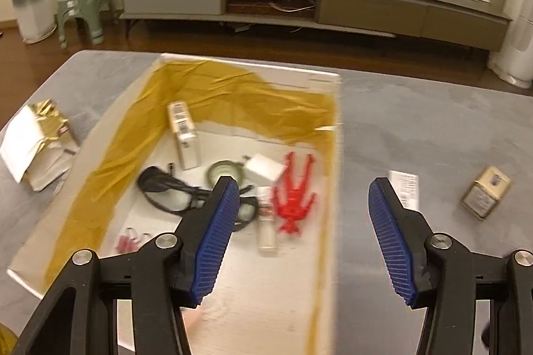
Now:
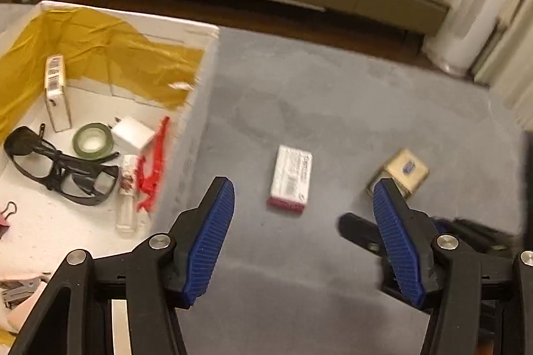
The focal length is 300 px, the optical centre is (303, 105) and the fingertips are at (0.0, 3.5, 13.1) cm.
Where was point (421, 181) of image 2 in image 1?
[505, 191]
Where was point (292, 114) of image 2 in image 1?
[393, 142]
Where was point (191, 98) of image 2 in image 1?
[341, 138]
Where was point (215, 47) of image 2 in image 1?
[340, 93]
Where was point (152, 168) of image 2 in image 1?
[287, 197]
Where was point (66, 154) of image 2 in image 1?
[205, 190]
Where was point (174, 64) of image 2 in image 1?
[297, 107]
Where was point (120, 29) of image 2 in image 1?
[246, 79]
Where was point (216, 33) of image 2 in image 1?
[339, 80]
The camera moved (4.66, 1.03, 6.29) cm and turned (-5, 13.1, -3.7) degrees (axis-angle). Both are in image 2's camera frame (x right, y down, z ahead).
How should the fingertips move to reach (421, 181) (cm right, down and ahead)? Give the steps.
Match in image 1: (505, 191)
Lens distortion: too large to triangulate
Depth ~ 30.8 cm
Right of the camera ~ 13.2 cm
Down from the camera ~ 8.5 cm
Offset = (right, down, depth) - fingertips = (13.2, 8.5, 30.8) - (0.0, 3.5, 13.1) = (13.2, 5.0, 17.7) cm
Would closing now pinch that exact spot? no
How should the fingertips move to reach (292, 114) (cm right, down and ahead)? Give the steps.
Match in image 1: (393, 142)
Lens distortion: too large to triangulate
Depth ~ 39.4 cm
Right of the camera = (x - centre x) * depth / focal length = (292 - 303) * 39.4 / 300 = -1.4 cm
Down from the camera = (y - centre y) * depth / focal length = (114 - 105) * 39.4 / 300 = 1.2 cm
Offset = (right, down, depth) - fingertips = (-1.4, 1.2, 39.4) - (0.0, 3.5, 13.1) = (-1.4, -2.3, 26.3) cm
Would closing now pinch that exact spot? no
